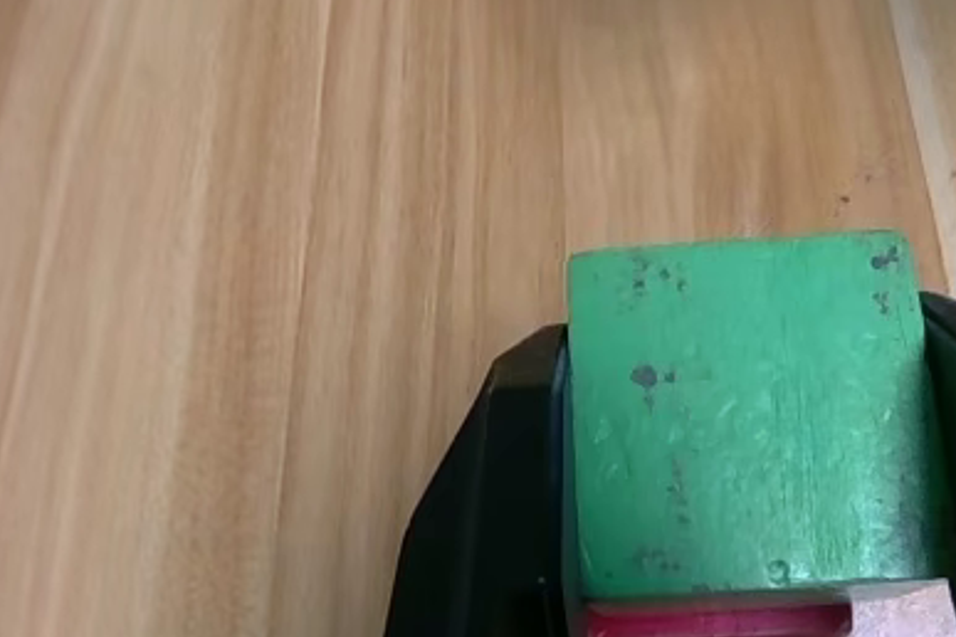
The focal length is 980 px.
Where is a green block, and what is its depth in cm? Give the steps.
Pixel: (757, 455)
Edges: (743, 243), (767, 592)
Apparent span = sqrt((767 - 743)^2 + (592 - 243)^2) = 350 px
Actual span ≈ 4.1 cm
Depth = focal length * actual span / apparent span = 980 * 4.1 / 350 = 11.5 cm
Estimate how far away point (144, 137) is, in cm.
22.6
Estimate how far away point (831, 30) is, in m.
0.236
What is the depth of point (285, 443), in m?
0.196
